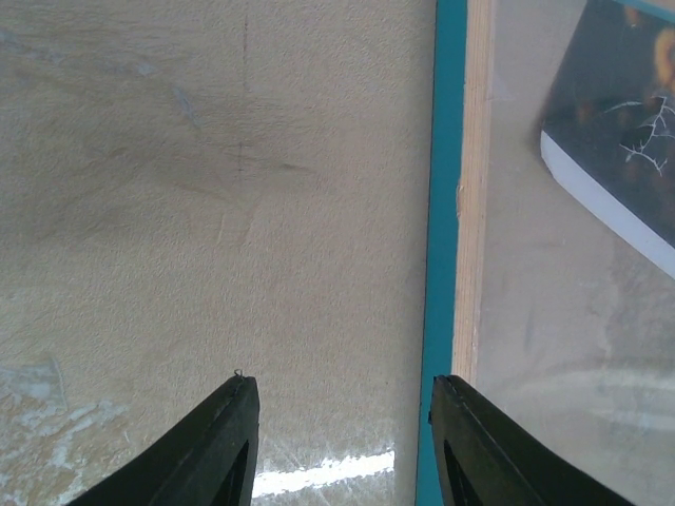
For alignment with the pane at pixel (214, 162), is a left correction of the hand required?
Yes
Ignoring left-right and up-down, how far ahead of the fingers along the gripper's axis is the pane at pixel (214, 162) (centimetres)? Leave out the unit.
7
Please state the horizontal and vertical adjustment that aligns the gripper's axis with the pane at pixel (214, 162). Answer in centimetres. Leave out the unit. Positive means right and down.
(-5, -4)
